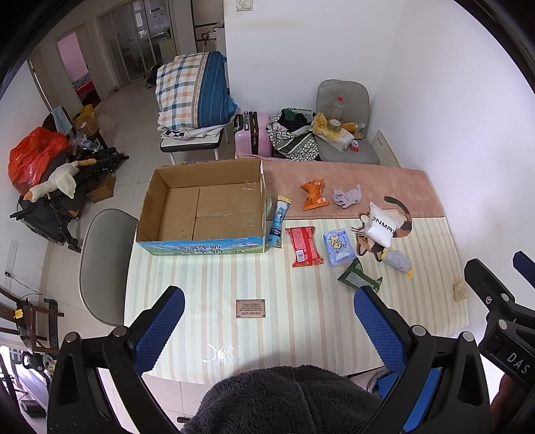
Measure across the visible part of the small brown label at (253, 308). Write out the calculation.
Actual span ≈ 7.5 cm
Edge pixels: (235, 308), (265, 308)
Span in pixels = 265 − 235 = 30 px
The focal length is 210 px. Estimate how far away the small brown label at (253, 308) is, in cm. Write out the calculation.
Depth = focal length × actual span ÷ span in pixels = 210 × 7.5 ÷ 30 = 52.5 cm
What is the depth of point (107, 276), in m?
0.457
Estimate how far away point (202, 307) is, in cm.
48.3
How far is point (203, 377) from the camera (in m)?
0.396
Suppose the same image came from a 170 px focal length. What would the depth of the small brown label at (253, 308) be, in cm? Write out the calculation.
Depth = focal length × actual span ÷ span in pixels = 170 × 7.5 ÷ 30 = 42.5 cm
